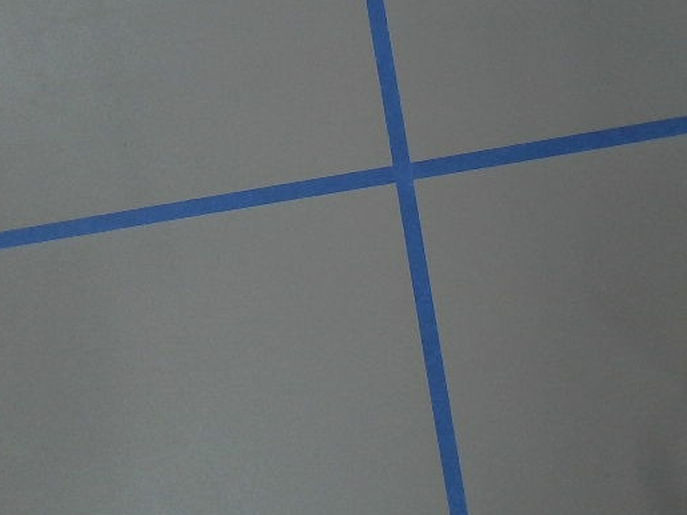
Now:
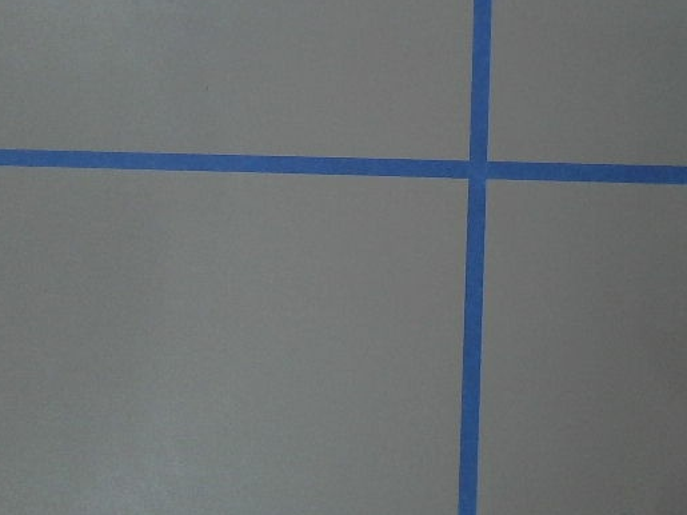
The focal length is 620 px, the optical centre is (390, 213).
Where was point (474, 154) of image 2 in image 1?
[396, 157]
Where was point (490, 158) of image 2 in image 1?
[412, 158]
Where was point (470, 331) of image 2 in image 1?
[426, 330]
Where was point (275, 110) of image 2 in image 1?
[195, 152]
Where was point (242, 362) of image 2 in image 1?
[211, 406]
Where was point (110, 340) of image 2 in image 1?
[76, 412]
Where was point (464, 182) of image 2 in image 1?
[392, 186]
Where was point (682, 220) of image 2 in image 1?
[606, 183]
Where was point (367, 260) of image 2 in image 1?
[314, 281]
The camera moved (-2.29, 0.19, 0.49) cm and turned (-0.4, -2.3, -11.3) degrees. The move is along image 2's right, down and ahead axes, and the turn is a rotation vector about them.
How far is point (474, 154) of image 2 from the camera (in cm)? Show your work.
Match in image 1: (396, 157)
Lens distortion: small
Without the rotation = (396, 157) rotated by (0.4, 2.3, 11.3) degrees = (432, 157)
Shift in x = 432 - 474 = -42 px
Pixels from centre = 432 - 390 = 42 px
Depth = (focal length × move right - pixels from centre × move ahead) / shift = (620 × (-2.29) - 42 × 0.49) / (-42) = (-1419.8 - 20.58) / (-42) = -1440.38 / (-42) = 34.3 cm
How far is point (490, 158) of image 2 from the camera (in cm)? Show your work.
Match in image 1: (412, 158)
Lens distortion: small
Without the rotation = (412, 158) rotated by (0.4, 2.3, 11.3) degrees = (448, 161)
Shift in x = 448 - 490 = -42 px
Pixels from centre = 448 - 390 = 58 px
Depth = (focal length × move right - pixels from centre × move ahead) / shift = (620 × (-2.29) - 58 × 0.49) / (-42) = (-1419.8 - 28.42) / (-42) = -1448.22 / (-42) = 34.5 cm
